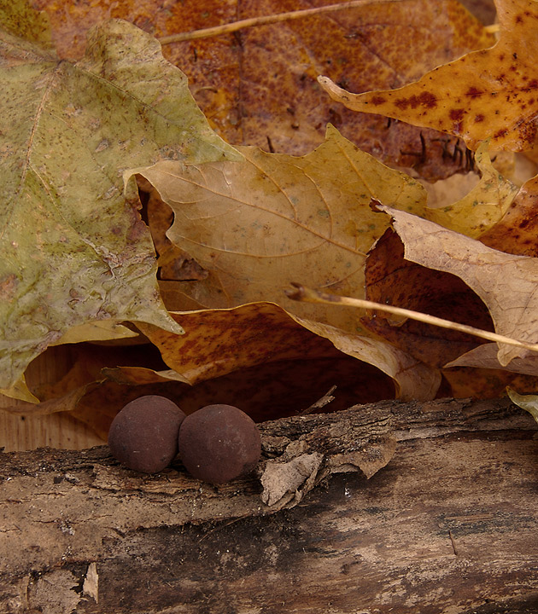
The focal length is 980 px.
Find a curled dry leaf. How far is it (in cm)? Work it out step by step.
Position in the image: (277, 344)
Endpoints: (142, 328), (436, 372)
Size in the image = √((436 − 142)² + (372 − 328)²) = 297 px
True size ≈ 8.4 cm
Distance = focal length × true size ÷ size in the image = 980 × 8.4 ÷ 297 = 27.7 cm
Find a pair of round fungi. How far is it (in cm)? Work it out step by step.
Position in the image: (187, 436)
Endpoints: (110, 429), (260, 448)
Size in the image = √((260 − 110)² + (448 − 429)²) = 151 px
True size ≈ 3.8 cm
Distance = focal length × true size ÷ size in the image = 980 × 3.8 ÷ 151 = 24.7 cm
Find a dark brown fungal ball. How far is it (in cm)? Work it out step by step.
Position in the image: (219, 443)
Endpoints: (178, 441), (260, 446)
Size in the image = √((260 − 178)² + (446 − 441)²) = 82 px
True size ≈ 2.0 cm
Distance = focal length × true size ÷ size in the image = 980 × 2.0 ÷ 82 = 23.9 cm
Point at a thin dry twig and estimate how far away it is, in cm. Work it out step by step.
Position in the image: (319, 402)
Endpoints: (298, 414), (336, 389)
Size in the image = √((336 − 298)² + (414 − 389)²) = 45 px
True size ≈ 1.3 cm
Distance = focal length × true size ÷ size in the image = 980 × 1.3 ÷ 45 = 28.3 cm
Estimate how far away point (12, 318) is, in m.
0.254
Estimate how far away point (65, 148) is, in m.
0.275
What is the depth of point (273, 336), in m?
0.284
